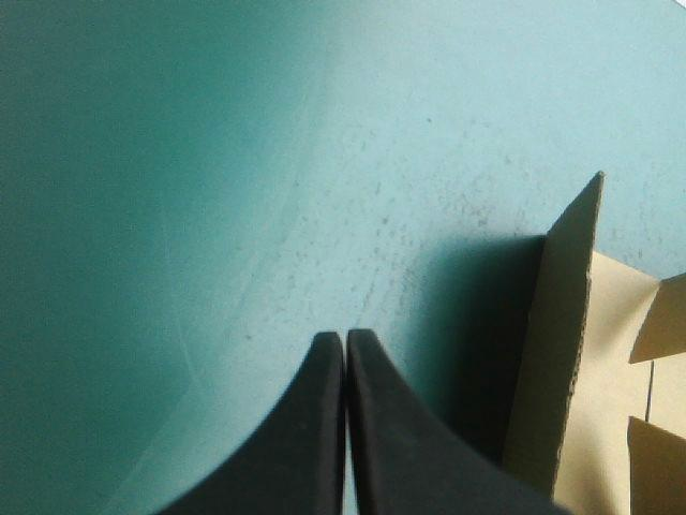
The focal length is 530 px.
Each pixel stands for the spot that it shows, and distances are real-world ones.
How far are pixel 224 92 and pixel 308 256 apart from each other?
4.44 inches

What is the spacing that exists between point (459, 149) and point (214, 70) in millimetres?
172

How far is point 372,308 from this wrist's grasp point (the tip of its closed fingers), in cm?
20.5

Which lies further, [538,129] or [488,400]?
[538,129]

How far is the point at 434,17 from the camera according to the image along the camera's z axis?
1.286 feet

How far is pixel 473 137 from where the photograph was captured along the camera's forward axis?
1.239 feet

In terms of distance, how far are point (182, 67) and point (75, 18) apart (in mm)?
63

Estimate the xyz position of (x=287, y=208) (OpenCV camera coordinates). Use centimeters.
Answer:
(-3.1, -1.3, 32.1)

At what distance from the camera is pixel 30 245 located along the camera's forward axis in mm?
273

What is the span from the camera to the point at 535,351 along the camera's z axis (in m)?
0.33

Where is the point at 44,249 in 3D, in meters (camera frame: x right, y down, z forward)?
(-0.151, 0.010, 0.274)

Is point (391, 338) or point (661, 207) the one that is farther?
point (661, 207)

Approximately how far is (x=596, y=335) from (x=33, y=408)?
1.131 ft

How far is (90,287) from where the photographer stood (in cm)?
27.7

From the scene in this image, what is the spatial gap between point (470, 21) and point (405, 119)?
0.10m

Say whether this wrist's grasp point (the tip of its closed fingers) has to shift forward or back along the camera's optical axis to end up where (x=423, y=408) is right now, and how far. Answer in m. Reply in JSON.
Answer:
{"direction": "back", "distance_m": 0.038}

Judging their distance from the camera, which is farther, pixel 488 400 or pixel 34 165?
pixel 488 400

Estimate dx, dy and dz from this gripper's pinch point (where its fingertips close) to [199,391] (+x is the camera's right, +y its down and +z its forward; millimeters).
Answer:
(-75, 53, 162)

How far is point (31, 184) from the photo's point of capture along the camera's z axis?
27.9 cm

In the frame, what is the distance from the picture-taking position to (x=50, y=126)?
289 mm

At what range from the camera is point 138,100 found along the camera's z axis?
307 mm

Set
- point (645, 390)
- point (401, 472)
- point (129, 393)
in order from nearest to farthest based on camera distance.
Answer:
1. point (401, 472)
2. point (129, 393)
3. point (645, 390)

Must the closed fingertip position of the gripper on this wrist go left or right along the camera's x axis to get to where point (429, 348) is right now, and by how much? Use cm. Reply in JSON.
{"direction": "right", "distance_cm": 5.4}

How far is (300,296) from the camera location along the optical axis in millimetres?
311

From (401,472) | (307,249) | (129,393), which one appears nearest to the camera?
(401,472)

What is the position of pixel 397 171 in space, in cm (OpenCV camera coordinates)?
(3.8, -4.0, 35.1)

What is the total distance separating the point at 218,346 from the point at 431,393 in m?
0.13
